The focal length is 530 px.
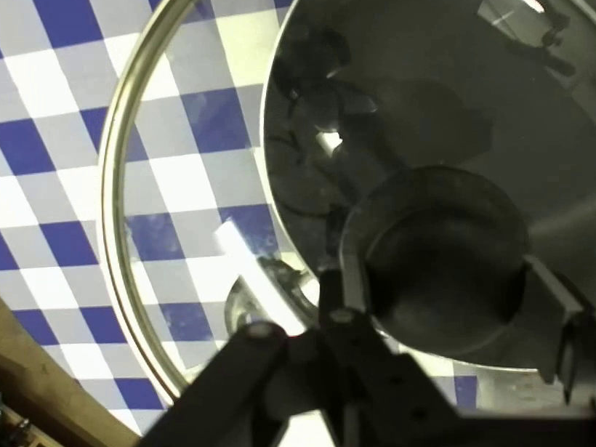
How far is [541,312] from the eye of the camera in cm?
14.0

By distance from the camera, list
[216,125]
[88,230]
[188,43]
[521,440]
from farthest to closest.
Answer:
[88,230]
[216,125]
[188,43]
[521,440]

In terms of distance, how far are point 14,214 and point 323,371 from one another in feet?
1.383

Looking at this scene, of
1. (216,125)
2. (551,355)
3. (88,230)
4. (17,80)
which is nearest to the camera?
(551,355)

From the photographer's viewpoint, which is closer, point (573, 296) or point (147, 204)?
point (573, 296)

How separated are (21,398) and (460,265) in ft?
6.672

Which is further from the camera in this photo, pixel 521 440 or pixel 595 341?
pixel 595 341

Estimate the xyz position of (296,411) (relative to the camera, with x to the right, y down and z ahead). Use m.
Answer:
(0.000, 0.041, 0.117)

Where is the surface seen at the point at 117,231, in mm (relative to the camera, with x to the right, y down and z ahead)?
(-68, 3, 208)

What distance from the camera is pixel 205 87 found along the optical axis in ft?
1.185

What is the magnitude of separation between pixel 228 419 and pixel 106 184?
0.441 feet

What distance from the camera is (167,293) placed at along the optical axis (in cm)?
46.2

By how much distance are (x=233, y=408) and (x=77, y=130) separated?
35.8 cm

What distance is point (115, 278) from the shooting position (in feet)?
0.685

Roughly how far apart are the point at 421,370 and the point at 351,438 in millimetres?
23

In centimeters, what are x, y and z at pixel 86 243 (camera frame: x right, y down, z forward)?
(-17.5, 1.7, 45.8)

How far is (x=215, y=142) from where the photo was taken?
14.95 inches

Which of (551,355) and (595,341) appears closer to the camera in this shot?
(595,341)

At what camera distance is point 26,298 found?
50.9 centimetres

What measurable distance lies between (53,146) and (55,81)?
0.052 meters

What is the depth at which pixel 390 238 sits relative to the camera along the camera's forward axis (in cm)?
14.9

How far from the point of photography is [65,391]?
180.3cm

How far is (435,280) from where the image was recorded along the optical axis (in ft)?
0.478
